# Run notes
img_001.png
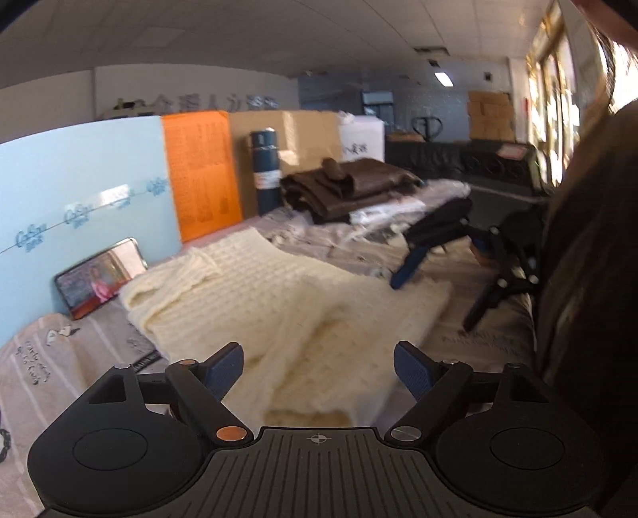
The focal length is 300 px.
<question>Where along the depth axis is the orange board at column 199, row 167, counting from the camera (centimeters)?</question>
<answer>58.2 centimeters</answer>
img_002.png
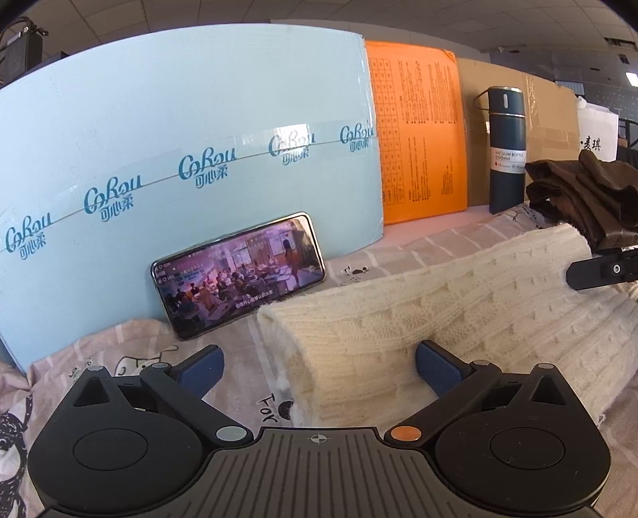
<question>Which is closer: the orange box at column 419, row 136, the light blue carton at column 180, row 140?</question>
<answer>The light blue carton</answer>
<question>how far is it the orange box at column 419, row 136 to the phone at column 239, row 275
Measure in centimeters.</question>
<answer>32.9 centimeters</answer>
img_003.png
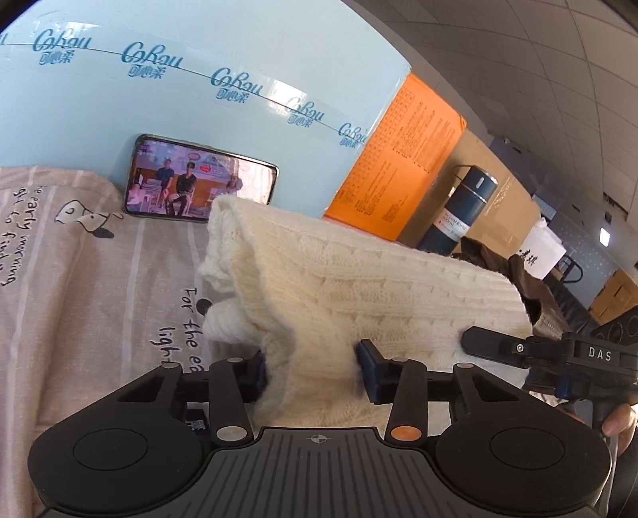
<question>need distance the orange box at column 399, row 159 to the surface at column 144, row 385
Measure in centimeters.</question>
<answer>48.4 centimeters</answer>
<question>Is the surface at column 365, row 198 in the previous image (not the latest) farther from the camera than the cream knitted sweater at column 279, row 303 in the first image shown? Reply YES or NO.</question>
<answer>YES</answer>
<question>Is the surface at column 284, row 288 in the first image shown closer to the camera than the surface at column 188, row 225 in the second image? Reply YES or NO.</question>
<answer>NO</answer>
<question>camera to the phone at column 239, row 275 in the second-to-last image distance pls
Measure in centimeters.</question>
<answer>25.8 centimeters</answer>
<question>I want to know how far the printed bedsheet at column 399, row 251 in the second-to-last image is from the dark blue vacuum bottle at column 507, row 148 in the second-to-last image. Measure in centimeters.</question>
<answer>26.9 centimeters</answer>
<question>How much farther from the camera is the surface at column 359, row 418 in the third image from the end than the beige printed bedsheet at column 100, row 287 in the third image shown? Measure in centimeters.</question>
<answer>2.8 centimeters</answer>
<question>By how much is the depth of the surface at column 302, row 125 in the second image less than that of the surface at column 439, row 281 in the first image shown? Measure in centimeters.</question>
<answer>5.3 centimeters</answer>
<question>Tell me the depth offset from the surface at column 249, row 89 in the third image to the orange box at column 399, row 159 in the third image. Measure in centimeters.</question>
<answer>22.7 centimeters</answer>
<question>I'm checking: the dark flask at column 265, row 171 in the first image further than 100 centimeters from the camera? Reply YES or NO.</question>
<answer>NO</answer>
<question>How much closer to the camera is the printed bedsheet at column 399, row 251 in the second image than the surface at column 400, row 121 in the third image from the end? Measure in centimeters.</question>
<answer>505.1 centimeters</answer>
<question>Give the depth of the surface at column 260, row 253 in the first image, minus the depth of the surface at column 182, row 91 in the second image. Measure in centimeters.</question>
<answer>23.0 centimeters</answer>
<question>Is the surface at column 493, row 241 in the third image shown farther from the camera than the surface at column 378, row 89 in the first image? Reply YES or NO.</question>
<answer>NO</answer>
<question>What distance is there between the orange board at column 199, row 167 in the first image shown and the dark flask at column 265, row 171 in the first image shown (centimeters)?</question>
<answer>15.2 centimeters</answer>
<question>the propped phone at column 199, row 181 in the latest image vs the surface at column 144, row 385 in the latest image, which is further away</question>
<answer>The propped phone at column 199, row 181 in the latest image</answer>
